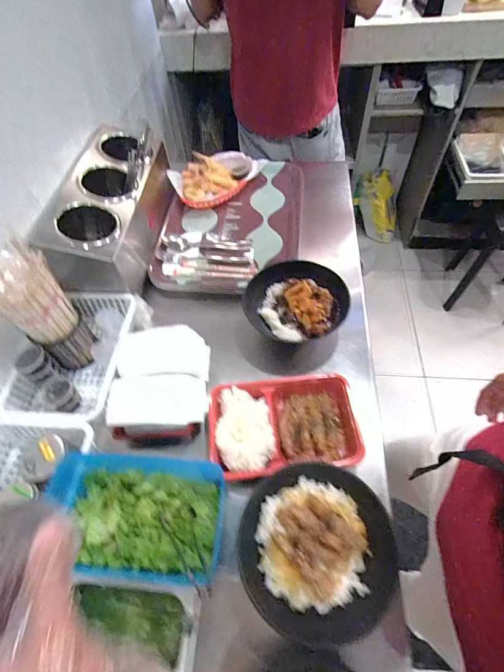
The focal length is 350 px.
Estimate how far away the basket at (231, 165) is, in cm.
86.5
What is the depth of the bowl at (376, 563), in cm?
42.7
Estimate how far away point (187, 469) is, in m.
0.408
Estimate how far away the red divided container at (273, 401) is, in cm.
53.1
